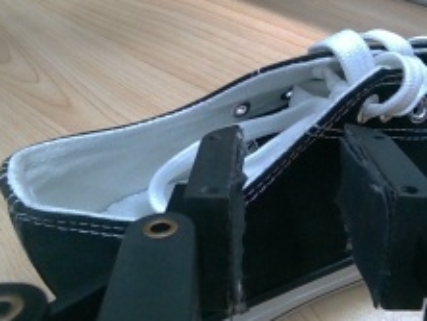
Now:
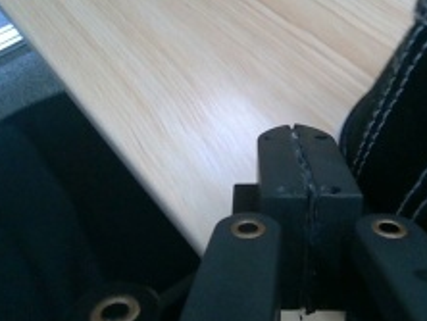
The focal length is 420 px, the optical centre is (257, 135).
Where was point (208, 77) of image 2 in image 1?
hidden
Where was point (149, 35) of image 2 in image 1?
out of view
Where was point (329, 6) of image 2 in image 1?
hidden
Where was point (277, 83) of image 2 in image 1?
hidden
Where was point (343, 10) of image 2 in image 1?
hidden
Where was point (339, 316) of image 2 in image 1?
out of view
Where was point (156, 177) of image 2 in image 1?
out of view
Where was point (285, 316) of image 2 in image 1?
out of view
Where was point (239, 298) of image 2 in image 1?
on the gripper
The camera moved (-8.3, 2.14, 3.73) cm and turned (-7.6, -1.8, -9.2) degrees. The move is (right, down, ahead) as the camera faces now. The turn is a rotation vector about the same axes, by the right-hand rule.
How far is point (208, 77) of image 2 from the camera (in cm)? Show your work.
Match in image 1: hidden, so can't triangulate
Estimated depth ≈ 16.6 cm
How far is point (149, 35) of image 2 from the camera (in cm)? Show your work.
Match in image 1: out of view, so can't triangulate
Estimated depth ≈ 18.1 cm
